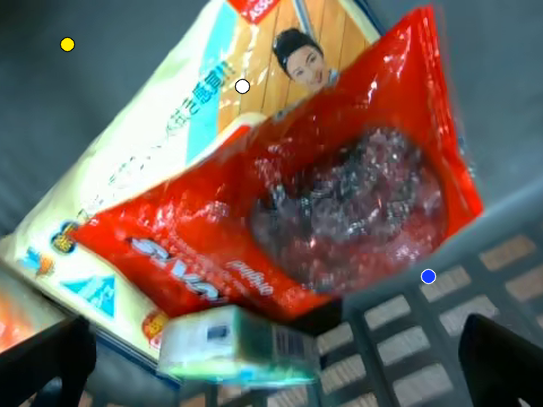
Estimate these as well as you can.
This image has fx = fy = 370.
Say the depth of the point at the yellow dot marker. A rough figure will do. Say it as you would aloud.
seventeen centimetres
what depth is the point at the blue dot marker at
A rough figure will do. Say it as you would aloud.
twenty-one centimetres
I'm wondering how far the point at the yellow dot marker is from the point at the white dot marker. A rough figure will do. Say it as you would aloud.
nine centimetres
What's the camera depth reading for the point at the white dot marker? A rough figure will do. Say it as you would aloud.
fifteen centimetres
